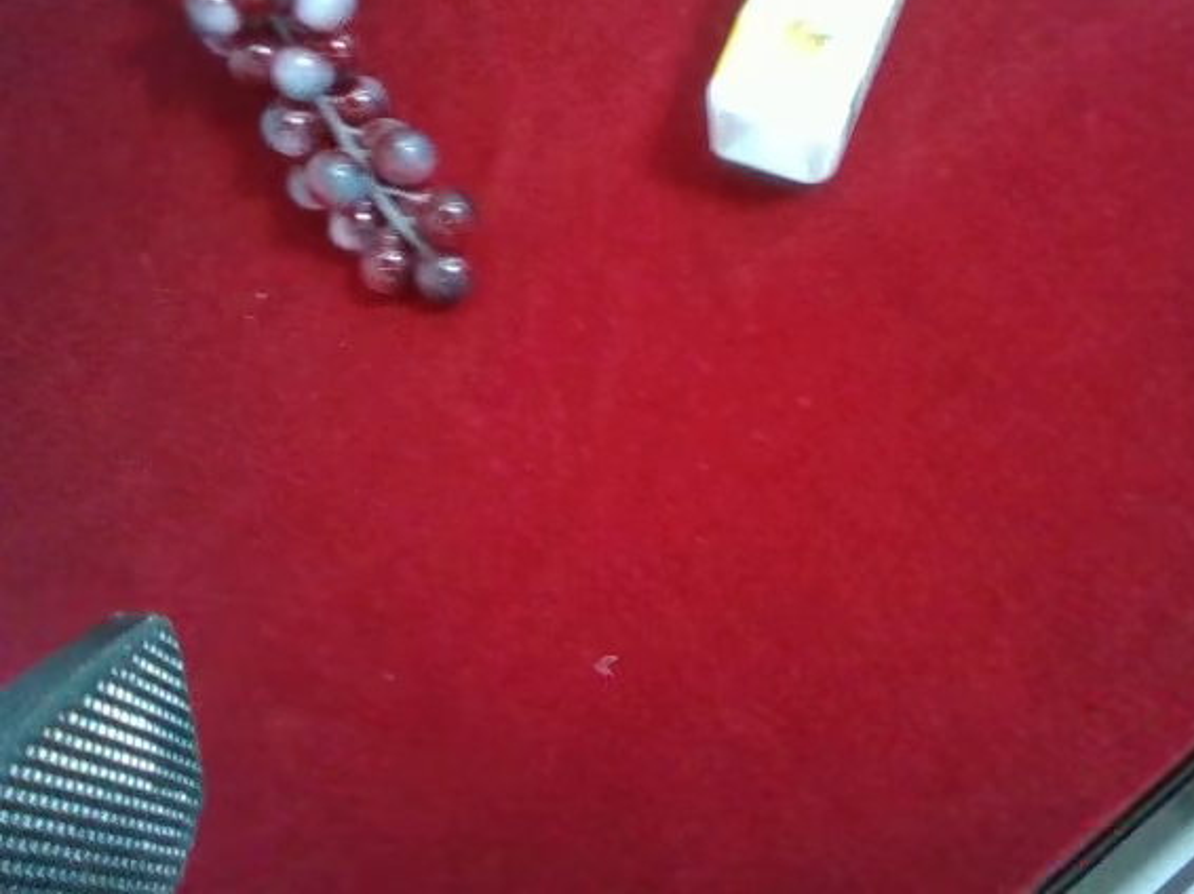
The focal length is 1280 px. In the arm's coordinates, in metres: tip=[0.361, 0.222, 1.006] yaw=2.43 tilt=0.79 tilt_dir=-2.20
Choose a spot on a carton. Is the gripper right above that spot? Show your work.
Carton: pixel (815, 32)
Where the gripper would land: (778, 833)
Error right in the image ≈ 0.024 m
Error up in the image ≈ 0.225 m
Image right, in the arm's axes = (cos(yaw), sin(yaw)) = (cos(2.43), sin(2.43)) = (-0.757, 0.653)
Image up, in the arm's axes = (-sin(yaw), cos(yaw)) = (-0.653, -0.757)
Move = error right · image right + error up · image up = 0.024 · (-0.757, 0.653) + 0.225 · (-0.653, -0.757) = (-0.165, -0.155) m
Target = tip + move = (0.361, 0.222) + (-0.165, -0.155) = (0.196, 0.067) m
Distance to move = √((-0.165)² + (-0.155)²) = 0.226 m
Lined up (within 0.02 m)? 0.226 ≥ 0.02, so no
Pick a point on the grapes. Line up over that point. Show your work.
Grapes: pixel (309, 85)
Where the gripper would land: (778, 833)
Error right in the image ≈ -0.134 m
Error up in the image ≈ 0.223 m
Image right, in the arm's axes = (cos(yaw), sin(yaw)) = (cos(2.43), sin(2.43)) = (-0.757, 0.653)
Image up, in the arm's axes = (-sin(yaw), cos(yaw)) = (-0.653, -0.757)
Move = error right · image right + error up · image up = -0.134 · (-0.757, 0.653) + 0.223 · (-0.653, -0.757) = (-0.044, -0.256) m
Target = tip + move = (0.361, 0.222) + (-0.044, -0.256) = (0.317, -0.034) m
Distance to move = √((-0.044)² + (-0.256)²) = 0.260 m
Lined up before moving (within 0.02 m)? 0.260 ≥ 0.02, so no
